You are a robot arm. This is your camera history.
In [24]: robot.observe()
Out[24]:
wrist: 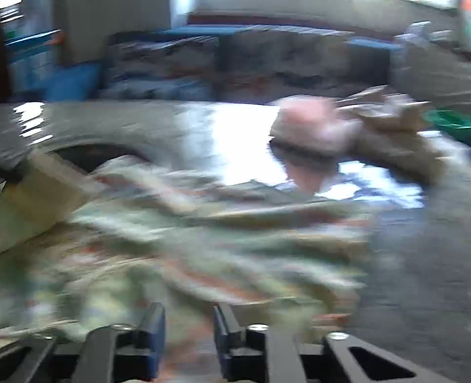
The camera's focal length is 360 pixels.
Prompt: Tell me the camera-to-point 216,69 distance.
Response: 196.0 centimeters

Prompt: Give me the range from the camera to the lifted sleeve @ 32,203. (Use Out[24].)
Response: 28.1 centimeters

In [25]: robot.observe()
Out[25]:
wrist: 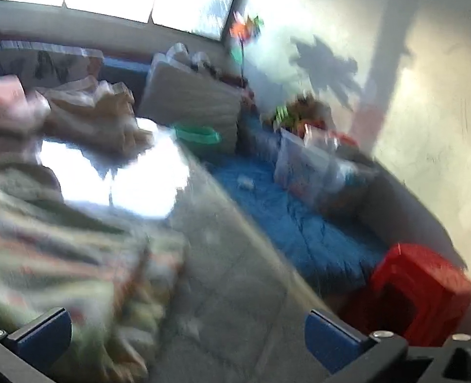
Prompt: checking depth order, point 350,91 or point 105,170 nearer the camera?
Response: Point 105,170

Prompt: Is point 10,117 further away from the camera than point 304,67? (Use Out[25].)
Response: No

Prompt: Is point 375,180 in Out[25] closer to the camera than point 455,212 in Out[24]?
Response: No

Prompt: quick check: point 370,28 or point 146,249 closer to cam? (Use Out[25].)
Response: Point 146,249

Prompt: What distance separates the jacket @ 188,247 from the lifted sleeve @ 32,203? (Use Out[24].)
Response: 14.6 centimeters

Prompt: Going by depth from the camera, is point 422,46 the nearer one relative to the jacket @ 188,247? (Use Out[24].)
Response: No

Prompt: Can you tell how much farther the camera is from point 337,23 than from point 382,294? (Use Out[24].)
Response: 193.1 centimeters

